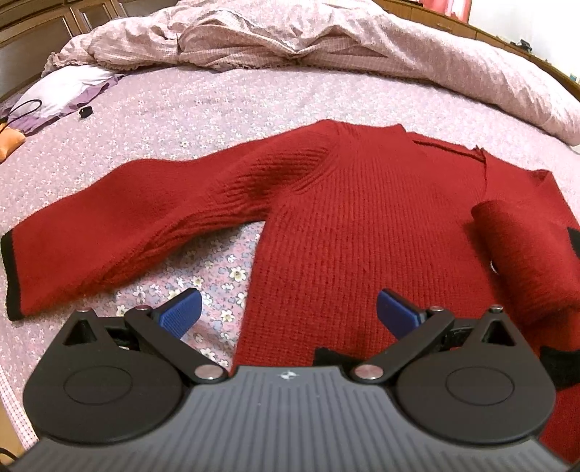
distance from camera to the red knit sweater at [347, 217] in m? 0.224 m
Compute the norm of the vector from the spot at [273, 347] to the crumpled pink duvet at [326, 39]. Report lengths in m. 0.618 m
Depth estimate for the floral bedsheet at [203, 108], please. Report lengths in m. 0.393 m
